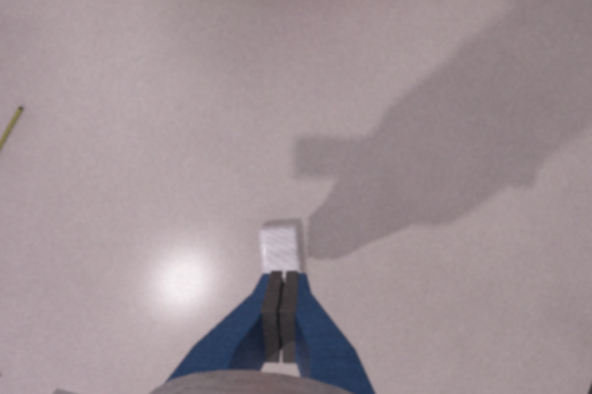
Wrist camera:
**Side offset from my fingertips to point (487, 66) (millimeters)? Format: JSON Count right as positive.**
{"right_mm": 114}

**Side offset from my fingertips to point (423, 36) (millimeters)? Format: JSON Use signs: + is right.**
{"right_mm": 73}

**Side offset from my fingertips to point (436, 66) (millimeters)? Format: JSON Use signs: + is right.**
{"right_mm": 81}

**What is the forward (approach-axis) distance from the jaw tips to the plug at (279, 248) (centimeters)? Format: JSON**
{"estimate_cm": 2.9}

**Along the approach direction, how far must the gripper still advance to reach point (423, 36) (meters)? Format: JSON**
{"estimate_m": 0.041}

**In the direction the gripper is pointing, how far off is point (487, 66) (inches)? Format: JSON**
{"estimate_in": 1.6}

